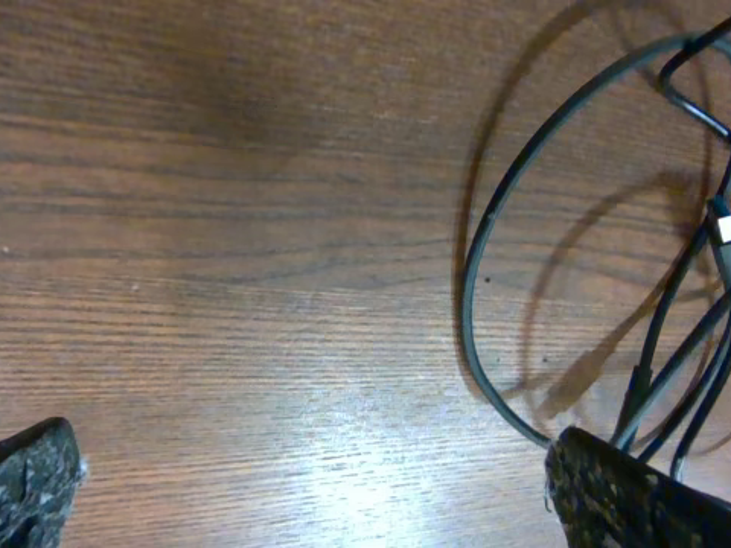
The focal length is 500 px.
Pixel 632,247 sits 192 mm from the camera.
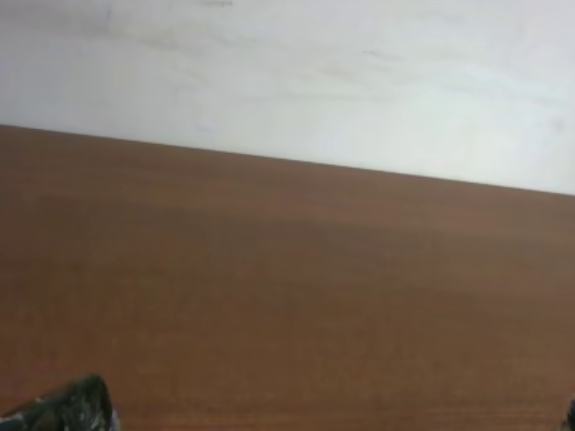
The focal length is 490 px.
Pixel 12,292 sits 362 mm from the camera.
